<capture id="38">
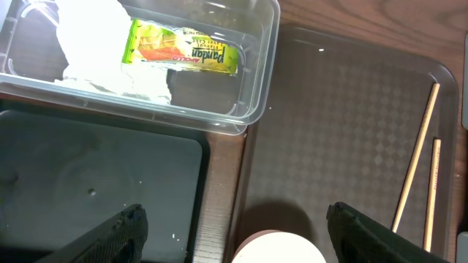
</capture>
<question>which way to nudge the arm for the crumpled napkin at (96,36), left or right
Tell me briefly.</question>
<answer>Looks like left.</answer>
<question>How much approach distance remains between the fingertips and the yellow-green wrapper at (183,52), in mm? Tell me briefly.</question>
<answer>Roughly 239 mm ahead of the tips.</answer>
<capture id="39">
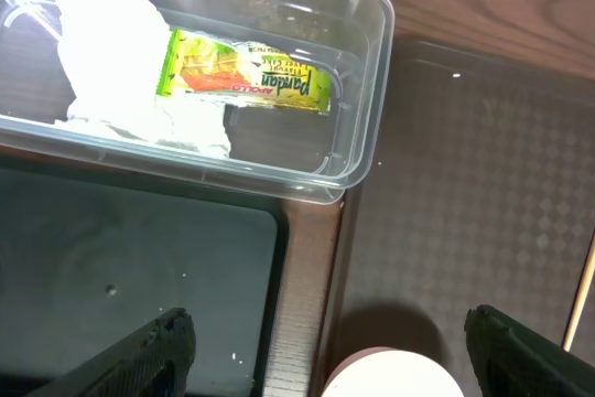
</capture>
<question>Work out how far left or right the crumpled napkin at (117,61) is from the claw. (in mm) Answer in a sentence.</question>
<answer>My estimate is 161 mm left.</answer>
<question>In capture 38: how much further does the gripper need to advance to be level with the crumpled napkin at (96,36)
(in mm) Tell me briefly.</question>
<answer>221 mm more.</answer>
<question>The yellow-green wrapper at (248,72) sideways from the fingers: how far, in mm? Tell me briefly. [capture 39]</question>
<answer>66 mm left, approximately.</answer>
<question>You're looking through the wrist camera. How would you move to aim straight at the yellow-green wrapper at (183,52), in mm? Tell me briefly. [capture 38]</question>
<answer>About 65 mm left and 31 mm up.</answer>
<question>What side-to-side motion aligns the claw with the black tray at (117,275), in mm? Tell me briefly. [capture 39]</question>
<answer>172 mm left, approximately.</answer>
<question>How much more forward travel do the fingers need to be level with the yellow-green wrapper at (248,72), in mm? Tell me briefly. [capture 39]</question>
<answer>243 mm from the fingertips.</answer>
